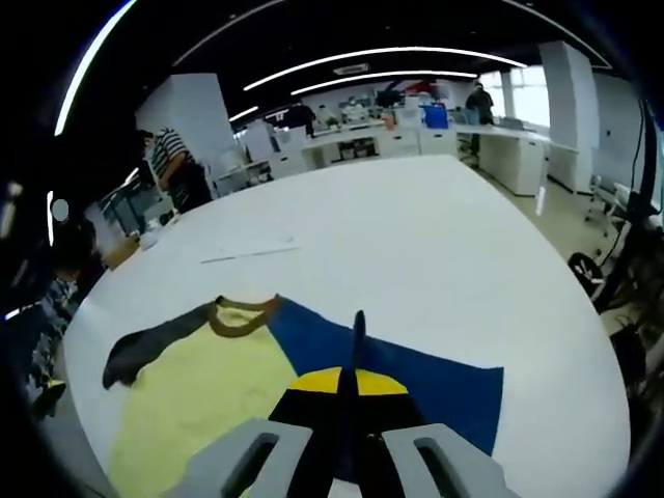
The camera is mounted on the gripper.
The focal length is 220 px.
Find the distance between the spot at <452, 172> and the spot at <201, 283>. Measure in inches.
roughly 27.0 in
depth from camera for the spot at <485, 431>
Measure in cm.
roughly 11.1 cm
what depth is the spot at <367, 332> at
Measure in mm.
roughly 226 mm
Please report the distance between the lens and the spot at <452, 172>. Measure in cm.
roughly 53.2 cm
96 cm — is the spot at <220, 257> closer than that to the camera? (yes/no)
yes
